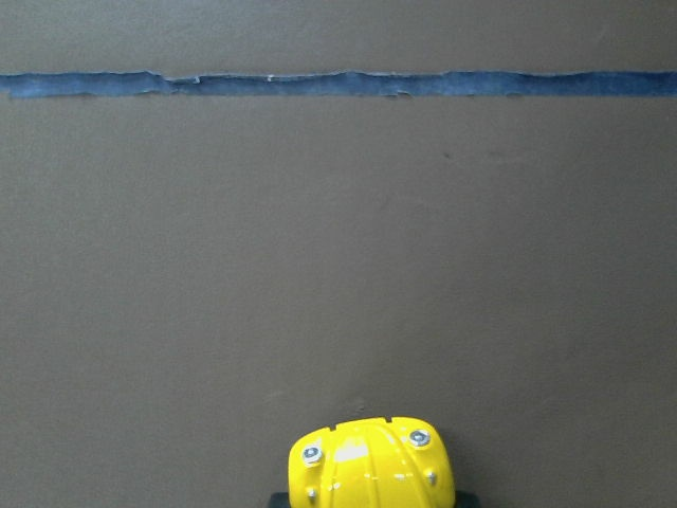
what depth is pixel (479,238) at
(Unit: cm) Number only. 17.3
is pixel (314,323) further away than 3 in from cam Yes
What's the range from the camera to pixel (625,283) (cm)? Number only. 17.2
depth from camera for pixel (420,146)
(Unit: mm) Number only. 177
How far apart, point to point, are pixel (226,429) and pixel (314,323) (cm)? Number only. 4.5
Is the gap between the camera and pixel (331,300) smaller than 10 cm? No
